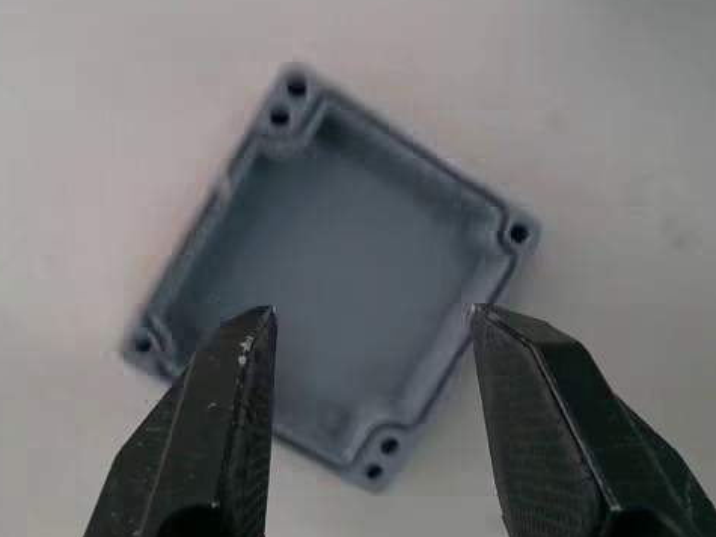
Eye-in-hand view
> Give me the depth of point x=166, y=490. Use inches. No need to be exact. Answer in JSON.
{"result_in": 2}
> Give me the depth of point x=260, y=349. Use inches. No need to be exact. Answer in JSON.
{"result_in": 3}
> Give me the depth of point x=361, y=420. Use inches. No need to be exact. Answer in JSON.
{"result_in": 6}
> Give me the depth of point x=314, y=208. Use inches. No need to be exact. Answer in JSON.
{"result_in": 6}
